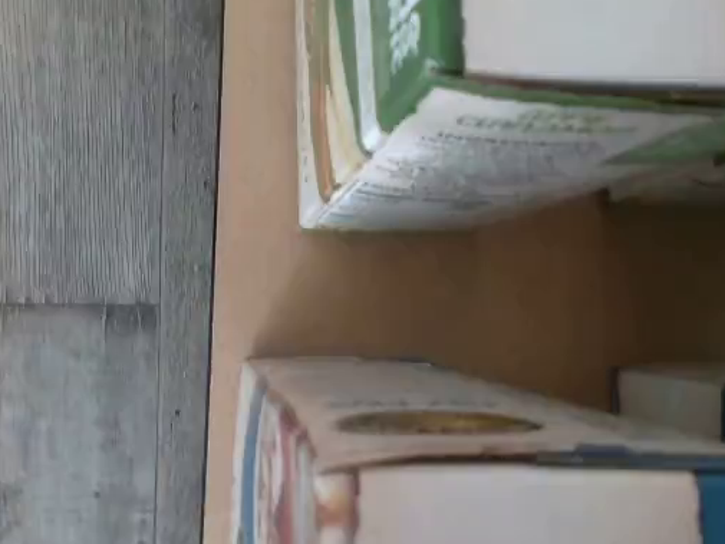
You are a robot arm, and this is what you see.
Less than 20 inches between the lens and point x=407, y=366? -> Yep.
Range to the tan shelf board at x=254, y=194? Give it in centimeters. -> Roughly 30.1 centimeters.
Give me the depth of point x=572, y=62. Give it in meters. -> Roughly 0.105 meters.
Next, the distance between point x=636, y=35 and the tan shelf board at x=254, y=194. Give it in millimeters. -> Roughly 207 millimeters.
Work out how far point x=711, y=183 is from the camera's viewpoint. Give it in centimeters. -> Roughly 26.6 centimeters.
